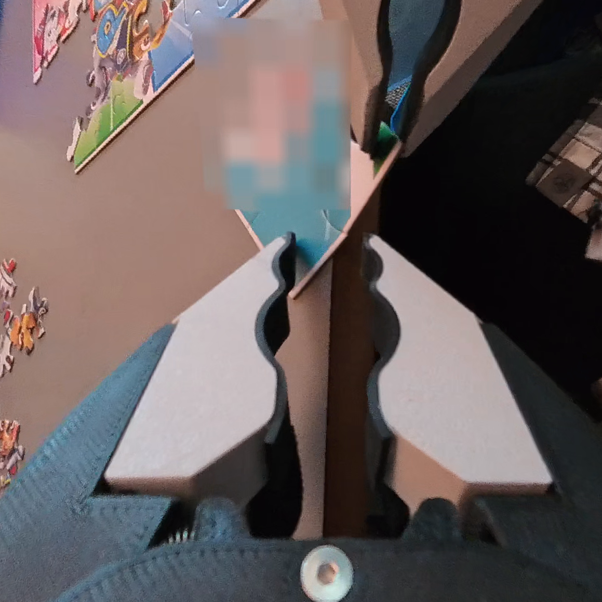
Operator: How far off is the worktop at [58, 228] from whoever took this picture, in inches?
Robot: 11.8 in
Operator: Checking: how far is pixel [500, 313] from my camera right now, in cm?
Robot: 21.2 cm
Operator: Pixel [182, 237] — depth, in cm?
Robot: 20.2 cm
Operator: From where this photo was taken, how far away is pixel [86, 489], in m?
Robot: 0.066 m
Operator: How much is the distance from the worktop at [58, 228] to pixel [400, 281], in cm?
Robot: 27.5 cm
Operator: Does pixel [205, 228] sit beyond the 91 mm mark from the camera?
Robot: yes
